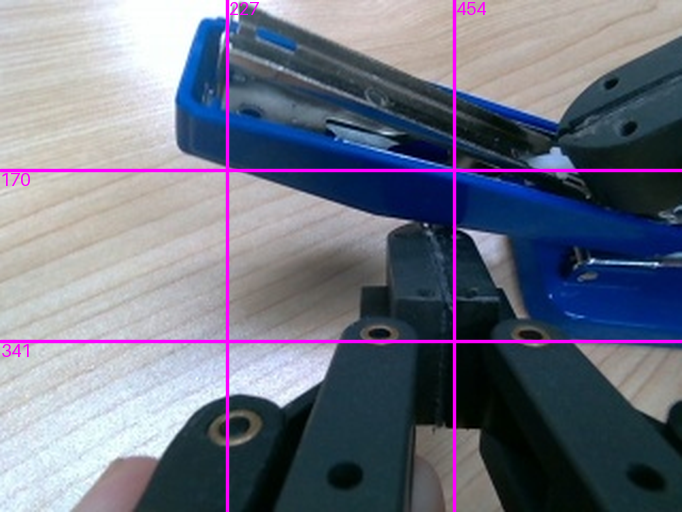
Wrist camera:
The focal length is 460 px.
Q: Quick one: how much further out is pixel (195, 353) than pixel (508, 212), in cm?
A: 2.0 cm
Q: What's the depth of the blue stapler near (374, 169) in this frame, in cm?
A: 7.5 cm
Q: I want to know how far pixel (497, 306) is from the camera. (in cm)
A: 6.0 cm
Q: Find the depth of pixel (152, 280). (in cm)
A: 11.7 cm
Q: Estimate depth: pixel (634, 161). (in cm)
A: 7.5 cm
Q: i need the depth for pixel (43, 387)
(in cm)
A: 10.3 cm
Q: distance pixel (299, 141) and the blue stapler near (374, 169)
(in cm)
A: 1.3 cm
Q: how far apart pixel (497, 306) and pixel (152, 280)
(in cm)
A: 8.8 cm
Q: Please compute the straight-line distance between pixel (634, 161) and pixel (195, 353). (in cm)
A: 9.8 cm
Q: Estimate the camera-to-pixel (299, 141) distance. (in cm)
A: 7.1 cm
